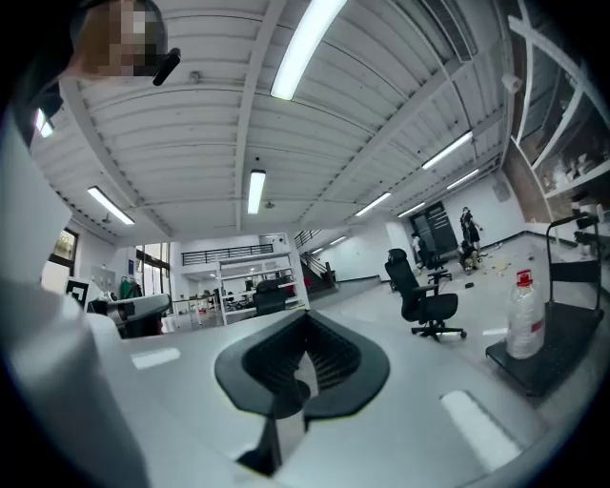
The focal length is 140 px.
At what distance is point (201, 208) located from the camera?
2.65 metres

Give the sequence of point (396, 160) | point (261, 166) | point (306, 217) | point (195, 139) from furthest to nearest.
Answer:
point (306, 217) > point (396, 160) > point (261, 166) > point (195, 139)

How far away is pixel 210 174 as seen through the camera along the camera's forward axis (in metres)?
1.93

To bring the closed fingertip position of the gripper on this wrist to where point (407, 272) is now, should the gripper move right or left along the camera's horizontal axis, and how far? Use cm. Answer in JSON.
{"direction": "right", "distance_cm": 116.2}

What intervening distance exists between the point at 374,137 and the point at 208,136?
240.0 centimetres

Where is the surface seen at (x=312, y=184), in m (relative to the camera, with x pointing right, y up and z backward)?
(0.055, 1.189, -2.993)

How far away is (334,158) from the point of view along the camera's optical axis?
235.8cm

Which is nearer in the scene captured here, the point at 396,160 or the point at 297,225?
the point at 396,160

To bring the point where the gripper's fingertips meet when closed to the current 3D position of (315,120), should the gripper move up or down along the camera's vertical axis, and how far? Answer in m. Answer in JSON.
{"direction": "up", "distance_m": 1.601}

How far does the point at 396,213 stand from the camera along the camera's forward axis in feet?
17.52

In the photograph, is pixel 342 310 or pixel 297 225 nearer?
pixel 342 310

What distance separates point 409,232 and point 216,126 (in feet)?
21.90

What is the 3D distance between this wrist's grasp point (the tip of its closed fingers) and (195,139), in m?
2.25

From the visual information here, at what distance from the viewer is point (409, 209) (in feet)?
16.09

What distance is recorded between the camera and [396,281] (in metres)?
1.36

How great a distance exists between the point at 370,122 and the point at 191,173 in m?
2.84

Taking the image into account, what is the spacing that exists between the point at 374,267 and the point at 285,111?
5.61m

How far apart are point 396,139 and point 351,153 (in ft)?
2.92

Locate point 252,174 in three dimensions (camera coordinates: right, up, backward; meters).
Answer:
(-0.776, 0.872, -1.773)

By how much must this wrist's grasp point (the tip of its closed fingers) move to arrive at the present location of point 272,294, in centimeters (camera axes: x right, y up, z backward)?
(-55.3, -76.6, -193.2)

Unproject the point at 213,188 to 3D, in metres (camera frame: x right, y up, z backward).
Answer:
(-1.733, 0.928, -2.249)

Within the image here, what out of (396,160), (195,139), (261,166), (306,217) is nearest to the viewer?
(195,139)

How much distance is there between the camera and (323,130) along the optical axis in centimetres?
173.4

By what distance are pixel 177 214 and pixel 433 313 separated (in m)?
4.54

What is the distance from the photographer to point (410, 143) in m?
2.15

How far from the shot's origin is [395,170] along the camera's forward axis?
117.28 inches
